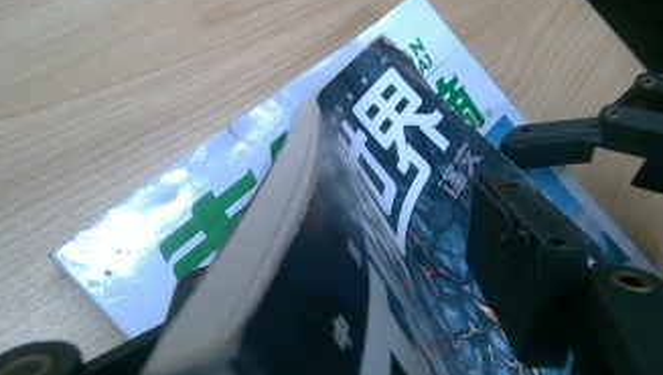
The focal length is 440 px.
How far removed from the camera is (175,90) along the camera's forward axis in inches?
6.72

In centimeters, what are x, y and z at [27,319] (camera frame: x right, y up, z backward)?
(-8.7, -3.8, -12.9)

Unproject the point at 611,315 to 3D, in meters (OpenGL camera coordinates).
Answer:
(0.039, -0.018, -0.060)

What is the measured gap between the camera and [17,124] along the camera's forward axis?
0.476 ft

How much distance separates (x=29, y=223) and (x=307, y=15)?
5.66 inches

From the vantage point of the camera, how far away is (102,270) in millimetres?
124

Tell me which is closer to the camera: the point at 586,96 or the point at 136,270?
the point at 136,270

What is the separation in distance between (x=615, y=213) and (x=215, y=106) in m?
0.235

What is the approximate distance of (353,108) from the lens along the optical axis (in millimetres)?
170

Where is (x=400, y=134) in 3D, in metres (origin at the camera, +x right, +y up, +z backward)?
(0.027, 0.021, -0.172)

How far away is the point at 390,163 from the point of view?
0.167 meters

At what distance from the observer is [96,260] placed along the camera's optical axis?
0.125 meters

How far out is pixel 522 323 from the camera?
0.248ft

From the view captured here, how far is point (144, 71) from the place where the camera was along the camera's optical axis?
0.168 m

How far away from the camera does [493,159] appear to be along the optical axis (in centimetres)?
18.3

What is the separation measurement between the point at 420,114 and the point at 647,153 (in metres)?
0.092

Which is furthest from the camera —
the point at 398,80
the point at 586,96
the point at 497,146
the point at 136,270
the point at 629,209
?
the point at 586,96

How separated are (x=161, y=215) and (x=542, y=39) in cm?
26.7

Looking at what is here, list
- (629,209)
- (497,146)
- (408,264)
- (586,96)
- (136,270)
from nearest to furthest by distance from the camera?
(136,270) < (408,264) < (497,146) < (629,209) < (586,96)

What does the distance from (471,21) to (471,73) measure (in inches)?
2.99

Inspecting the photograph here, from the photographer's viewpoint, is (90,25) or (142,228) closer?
(142,228)

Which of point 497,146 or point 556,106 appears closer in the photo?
point 497,146

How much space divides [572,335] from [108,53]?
0.563 ft
